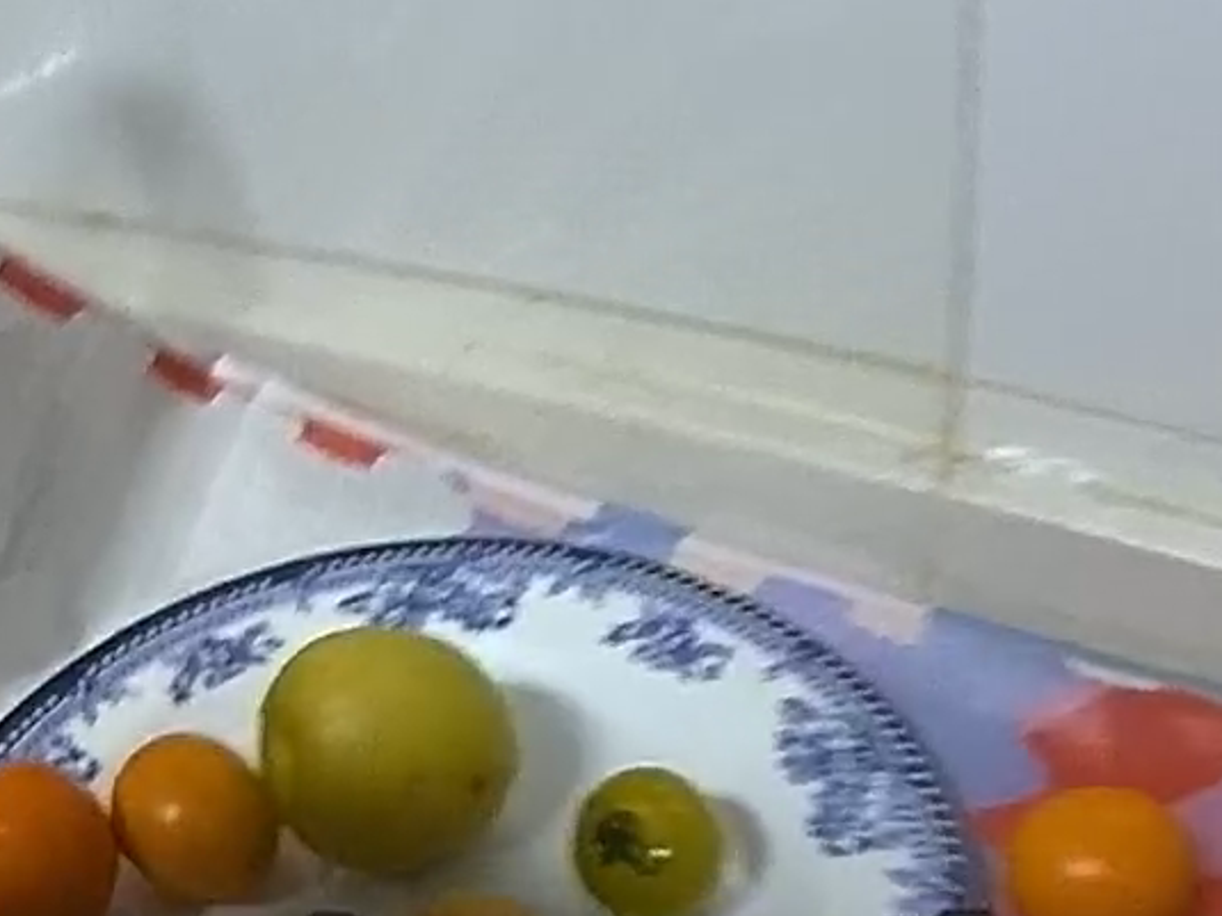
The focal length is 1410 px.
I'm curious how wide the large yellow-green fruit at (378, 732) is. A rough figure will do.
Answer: 5 cm.
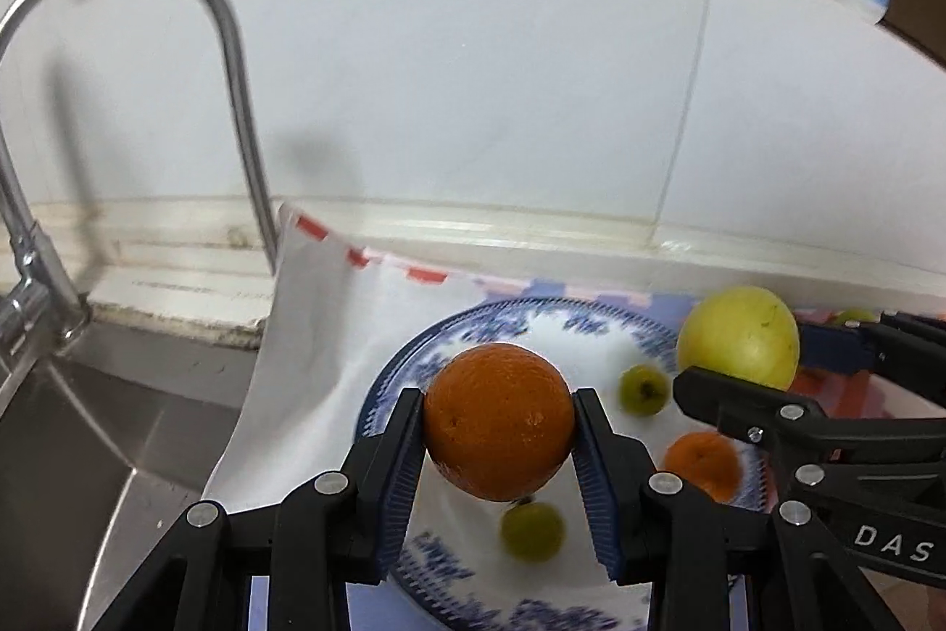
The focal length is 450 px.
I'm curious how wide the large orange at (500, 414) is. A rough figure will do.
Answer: 4 cm.
